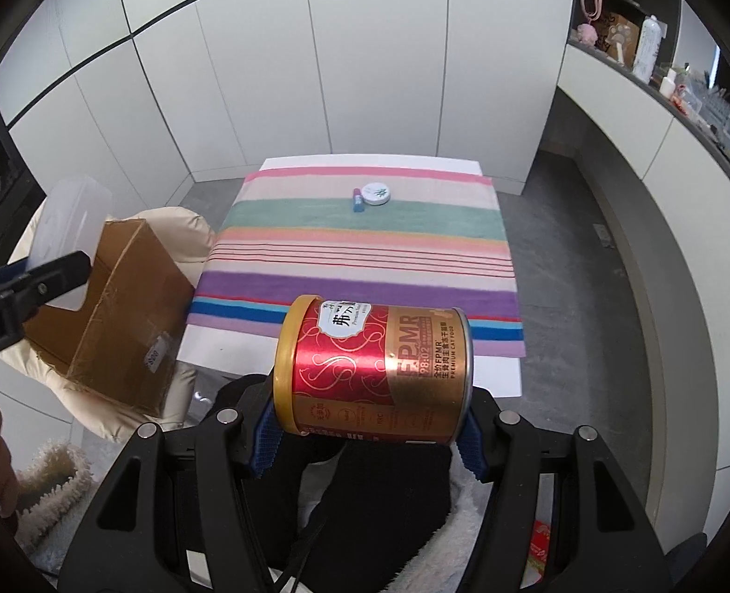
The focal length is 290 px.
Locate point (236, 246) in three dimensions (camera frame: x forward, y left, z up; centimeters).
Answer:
(51.4, 25.0, 9.6)

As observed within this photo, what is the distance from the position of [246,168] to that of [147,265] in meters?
1.17

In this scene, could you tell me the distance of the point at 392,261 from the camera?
18.62 inches

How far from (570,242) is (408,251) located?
1018 mm

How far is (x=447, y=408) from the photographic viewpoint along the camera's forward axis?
82 mm

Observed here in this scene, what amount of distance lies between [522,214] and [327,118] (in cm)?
94.5

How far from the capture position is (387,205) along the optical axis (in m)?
0.54

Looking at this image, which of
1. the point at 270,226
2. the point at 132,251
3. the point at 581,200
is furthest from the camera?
the point at 581,200

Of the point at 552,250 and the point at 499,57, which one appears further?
the point at 552,250

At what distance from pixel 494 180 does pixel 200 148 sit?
149.6 centimetres

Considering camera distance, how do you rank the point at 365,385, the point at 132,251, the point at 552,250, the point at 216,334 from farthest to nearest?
the point at 552,250
the point at 216,334
the point at 132,251
the point at 365,385

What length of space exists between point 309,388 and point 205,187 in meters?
1.69

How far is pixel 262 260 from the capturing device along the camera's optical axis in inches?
19.36

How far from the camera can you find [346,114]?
99.5 centimetres

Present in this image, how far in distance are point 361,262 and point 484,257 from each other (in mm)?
215

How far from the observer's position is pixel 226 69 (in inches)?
31.77

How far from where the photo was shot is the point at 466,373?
82 millimetres

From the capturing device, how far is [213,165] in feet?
4.27

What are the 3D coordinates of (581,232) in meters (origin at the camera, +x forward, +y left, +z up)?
(1.053, -1.026, 0.292)

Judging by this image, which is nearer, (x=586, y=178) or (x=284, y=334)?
(x=284, y=334)

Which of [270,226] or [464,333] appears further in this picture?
[270,226]

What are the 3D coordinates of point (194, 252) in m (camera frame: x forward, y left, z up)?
(0.548, 0.375, 0.094)

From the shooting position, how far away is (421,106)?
2.991 ft
